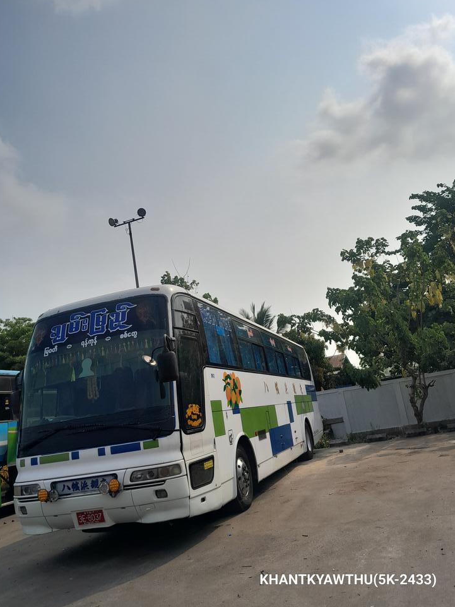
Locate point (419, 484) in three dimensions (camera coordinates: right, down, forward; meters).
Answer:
(2.98, 2.82, 8.38)

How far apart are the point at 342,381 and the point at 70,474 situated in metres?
20.1

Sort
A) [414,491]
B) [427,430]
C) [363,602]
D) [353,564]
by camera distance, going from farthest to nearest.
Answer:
1. [427,430]
2. [414,491]
3. [353,564]
4. [363,602]

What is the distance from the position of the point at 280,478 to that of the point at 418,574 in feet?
24.3

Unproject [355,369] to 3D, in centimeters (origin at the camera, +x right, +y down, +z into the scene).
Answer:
(429, 222, 1796)

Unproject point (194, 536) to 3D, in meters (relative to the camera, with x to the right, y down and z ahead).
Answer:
(-0.45, 3.14, 7.24)

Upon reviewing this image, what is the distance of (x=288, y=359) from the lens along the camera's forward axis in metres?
14.6

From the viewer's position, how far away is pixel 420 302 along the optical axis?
683 inches

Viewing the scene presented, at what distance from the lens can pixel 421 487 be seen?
8086 mm

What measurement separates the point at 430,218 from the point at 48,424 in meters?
25.7

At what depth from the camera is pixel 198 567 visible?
5.69 m

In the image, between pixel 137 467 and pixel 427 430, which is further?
pixel 427 430

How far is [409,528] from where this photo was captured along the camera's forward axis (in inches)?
233

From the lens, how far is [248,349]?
1057 centimetres

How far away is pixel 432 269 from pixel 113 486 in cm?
1490

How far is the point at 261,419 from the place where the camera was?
1009 centimetres

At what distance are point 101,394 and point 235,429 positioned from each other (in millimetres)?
2529

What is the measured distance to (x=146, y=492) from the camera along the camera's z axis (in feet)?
20.2

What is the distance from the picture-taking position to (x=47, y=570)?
6599 millimetres

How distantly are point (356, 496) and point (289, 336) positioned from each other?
49.7ft

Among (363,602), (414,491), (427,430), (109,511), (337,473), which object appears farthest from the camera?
(427,430)

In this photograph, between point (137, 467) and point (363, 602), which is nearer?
point (363, 602)

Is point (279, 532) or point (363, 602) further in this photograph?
point (279, 532)
